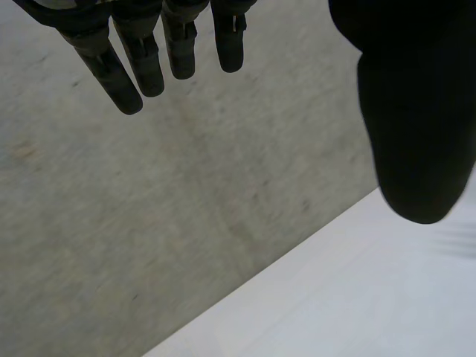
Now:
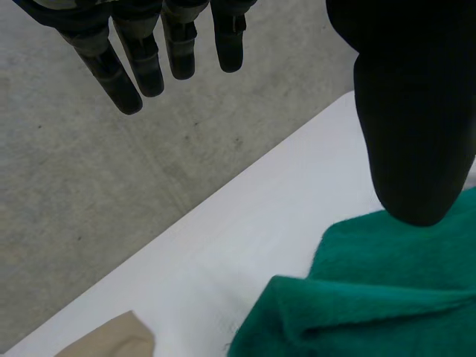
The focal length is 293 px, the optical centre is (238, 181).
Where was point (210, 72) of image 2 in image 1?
[283, 133]
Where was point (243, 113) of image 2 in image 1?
[312, 175]
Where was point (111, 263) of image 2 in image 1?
[164, 331]
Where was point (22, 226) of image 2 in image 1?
[81, 277]
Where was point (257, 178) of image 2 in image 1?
[331, 245]
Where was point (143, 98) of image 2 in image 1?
[218, 153]
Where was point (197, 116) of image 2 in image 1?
[267, 175]
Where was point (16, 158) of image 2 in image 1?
[91, 203]
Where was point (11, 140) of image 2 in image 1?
[90, 184]
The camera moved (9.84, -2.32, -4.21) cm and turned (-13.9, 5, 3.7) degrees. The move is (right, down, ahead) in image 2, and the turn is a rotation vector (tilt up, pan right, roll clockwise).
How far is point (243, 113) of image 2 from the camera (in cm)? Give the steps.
Same point in image 1: (312, 175)
Lens distortion: small
Without the rotation = (312, 175) rotated by (13.9, -5, -3.7) degrees = (285, 99)
Shift in x = 285 − 243 = 42 px
Pixels from centre = 285 − 238 = 47 px
Depth = (focal length × move right − pixels from centre × move ahead) / shift = (293 × 9.84 − 47 × (-4.21)) / 42 = (2883.12 − (-197.87)) / 42 = 3080.99 / 42 = 73.4 cm
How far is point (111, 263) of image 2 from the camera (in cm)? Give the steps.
Same point in image 1: (164, 331)
Lens distortion: small
Without the rotation = (164, 331) rotated by (13.9, -5, -3.7) degrees = (151, 257)
Shift in x = 151 − 111 = 40 px
Pixels from centre = 151 − 238 = -87 px
Depth = (focal length × move right − pixels from centre × move ahead) / shift = (293 × 9.84 − (-87) × (-4.21)) / 40 = (2883.12 − 366.27) / 40 = 2516.85 / 40 = 62.9 cm
